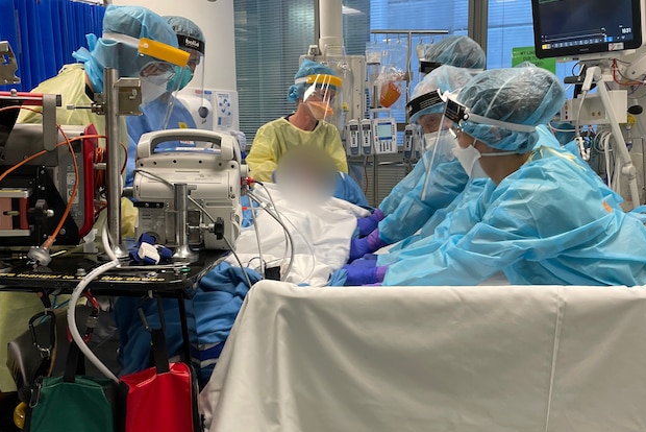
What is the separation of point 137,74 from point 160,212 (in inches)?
28.5

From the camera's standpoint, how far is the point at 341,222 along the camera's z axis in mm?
2747

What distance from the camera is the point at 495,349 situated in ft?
4.13

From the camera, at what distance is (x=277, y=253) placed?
2220 millimetres

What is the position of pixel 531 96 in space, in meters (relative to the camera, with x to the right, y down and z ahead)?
(0.66, -0.38, 1.88)

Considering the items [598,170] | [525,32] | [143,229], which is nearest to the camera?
[143,229]

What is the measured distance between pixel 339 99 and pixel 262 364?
227 cm

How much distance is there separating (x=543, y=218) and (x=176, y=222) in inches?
37.1

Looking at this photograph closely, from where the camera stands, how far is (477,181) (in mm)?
2404

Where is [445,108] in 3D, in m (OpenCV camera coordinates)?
(0.43, -0.38, 2.07)

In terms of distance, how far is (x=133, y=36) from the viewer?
80.3 inches

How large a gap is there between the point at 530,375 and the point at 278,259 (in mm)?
947

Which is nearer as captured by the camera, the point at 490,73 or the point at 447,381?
the point at 447,381

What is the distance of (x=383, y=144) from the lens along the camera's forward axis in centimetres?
358

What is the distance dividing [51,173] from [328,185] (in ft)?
5.29

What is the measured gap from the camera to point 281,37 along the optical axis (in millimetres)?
5956

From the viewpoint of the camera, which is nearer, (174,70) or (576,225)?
(576,225)

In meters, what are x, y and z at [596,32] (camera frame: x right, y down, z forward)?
(1.26, -0.84, 2.72)

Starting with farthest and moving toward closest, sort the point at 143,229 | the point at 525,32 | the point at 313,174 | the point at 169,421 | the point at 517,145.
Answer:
1. the point at 525,32
2. the point at 313,174
3. the point at 517,145
4. the point at 143,229
5. the point at 169,421

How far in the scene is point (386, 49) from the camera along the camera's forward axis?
3.97 m

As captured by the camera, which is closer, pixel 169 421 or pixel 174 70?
pixel 169 421

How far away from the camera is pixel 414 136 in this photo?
141 inches

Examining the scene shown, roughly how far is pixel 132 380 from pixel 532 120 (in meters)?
1.41
